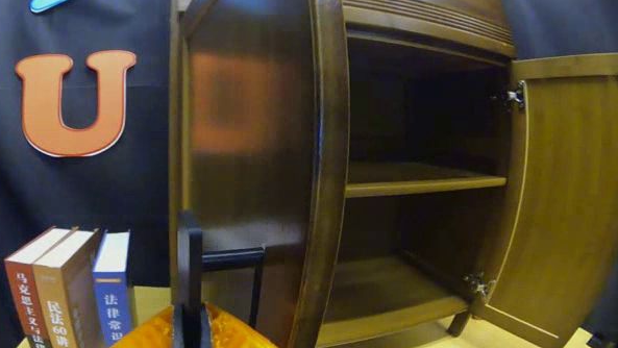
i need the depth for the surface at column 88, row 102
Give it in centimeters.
Approx. 64.0 cm.

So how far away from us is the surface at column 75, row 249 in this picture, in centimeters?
Approx. 33.9 cm.

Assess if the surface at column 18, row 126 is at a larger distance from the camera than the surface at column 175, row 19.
Yes.

